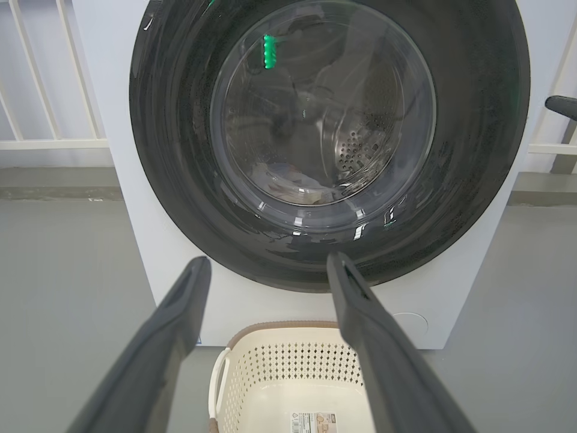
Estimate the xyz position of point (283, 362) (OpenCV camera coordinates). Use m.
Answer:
(-0.010, 0.271, 0.543)

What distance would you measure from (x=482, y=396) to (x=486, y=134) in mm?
477

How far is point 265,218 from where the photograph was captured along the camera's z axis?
45.7cm

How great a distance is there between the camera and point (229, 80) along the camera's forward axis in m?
0.36

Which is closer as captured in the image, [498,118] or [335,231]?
[498,118]

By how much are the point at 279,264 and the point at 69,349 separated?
1.708 ft

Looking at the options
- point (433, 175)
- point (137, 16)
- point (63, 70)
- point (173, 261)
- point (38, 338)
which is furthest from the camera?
point (63, 70)

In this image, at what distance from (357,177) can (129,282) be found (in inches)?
26.00

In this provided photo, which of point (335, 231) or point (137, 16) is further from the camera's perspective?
point (335, 231)

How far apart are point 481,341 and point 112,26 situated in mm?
850

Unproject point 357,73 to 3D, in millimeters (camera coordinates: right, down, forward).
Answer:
(87, -179, 362)

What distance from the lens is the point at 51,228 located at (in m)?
0.94

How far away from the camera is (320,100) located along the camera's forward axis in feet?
1.27

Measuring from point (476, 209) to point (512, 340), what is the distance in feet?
1.47

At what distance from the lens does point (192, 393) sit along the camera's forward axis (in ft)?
1.75

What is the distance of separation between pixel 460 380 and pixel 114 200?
1190mm

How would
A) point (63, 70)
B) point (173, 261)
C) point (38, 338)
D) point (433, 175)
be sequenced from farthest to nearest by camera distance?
point (63, 70), point (38, 338), point (173, 261), point (433, 175)

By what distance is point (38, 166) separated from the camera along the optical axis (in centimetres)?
109.9

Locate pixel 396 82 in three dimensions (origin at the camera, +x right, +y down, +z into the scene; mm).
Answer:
(135, -167, 360)

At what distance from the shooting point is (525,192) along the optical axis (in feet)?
3.96

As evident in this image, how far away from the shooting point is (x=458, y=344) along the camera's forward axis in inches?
24.67

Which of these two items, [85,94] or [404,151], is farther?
[85,94]

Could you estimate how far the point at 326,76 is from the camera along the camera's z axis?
14.45 inches
